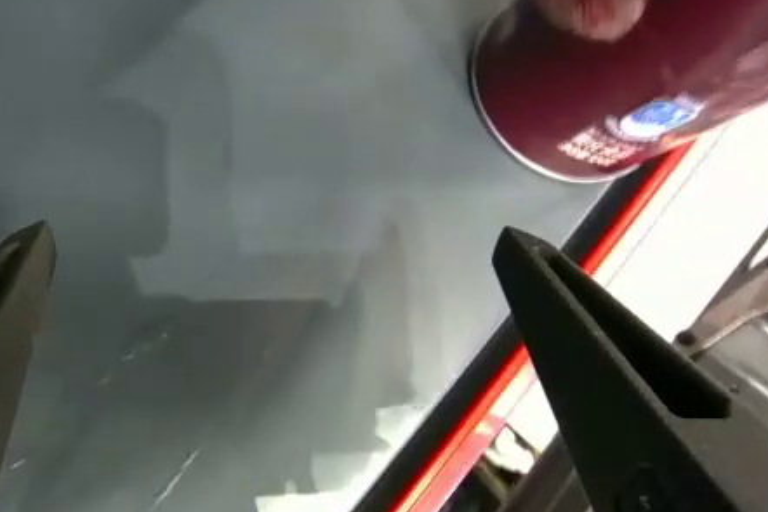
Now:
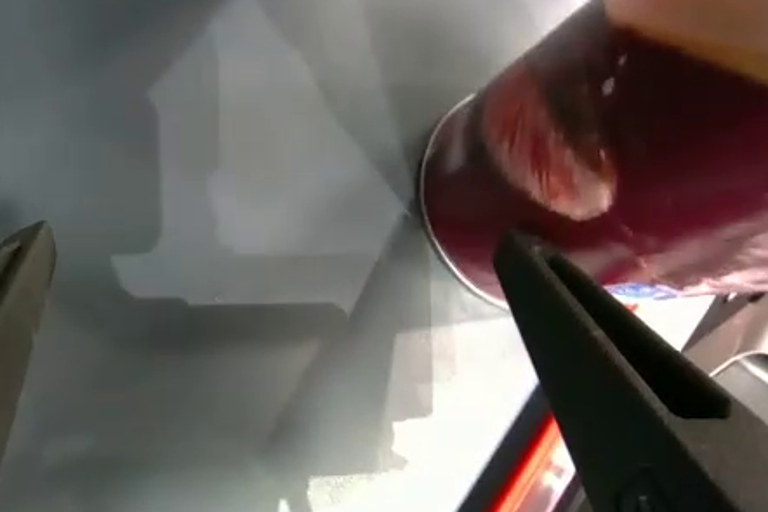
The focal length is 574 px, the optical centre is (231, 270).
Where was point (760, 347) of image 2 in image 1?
out of view
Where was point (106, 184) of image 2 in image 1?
[211, 34]
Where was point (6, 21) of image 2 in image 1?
out of view
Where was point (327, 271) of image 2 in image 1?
[395, 124]
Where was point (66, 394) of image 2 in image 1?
[167, 201]
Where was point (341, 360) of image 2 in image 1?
[403, 198]
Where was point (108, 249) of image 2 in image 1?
[209, 86]
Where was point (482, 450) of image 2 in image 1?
hidden
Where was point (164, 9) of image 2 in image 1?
out of view
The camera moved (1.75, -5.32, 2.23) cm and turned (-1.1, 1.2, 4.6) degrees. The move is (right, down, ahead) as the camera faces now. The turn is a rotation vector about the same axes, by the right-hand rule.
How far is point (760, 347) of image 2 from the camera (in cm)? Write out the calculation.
Match in image 1: out of view, so can't triangulate
Depth by eye ≈ 31.7 cm
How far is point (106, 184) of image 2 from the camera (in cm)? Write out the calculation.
Match in image 1: (211, 34)
Lens distortion: small
Corrected for the turn = (211, 34) rotated by (1.1, -1.2, -4.6) degrees = (179, 24)
Parallax in y = 24 - 184 = -160 px
Pixels from centre = 24 - 270 = -246 px
Depth = (focal length * move down - pixels from centre * move ahead) / parallax = (574 * (-5.32) - (-246) * 2.23) / (-160) = (-3053.68 - (-548.58)) / (-160) = -2505.1 / (-160) = 15.7 cm
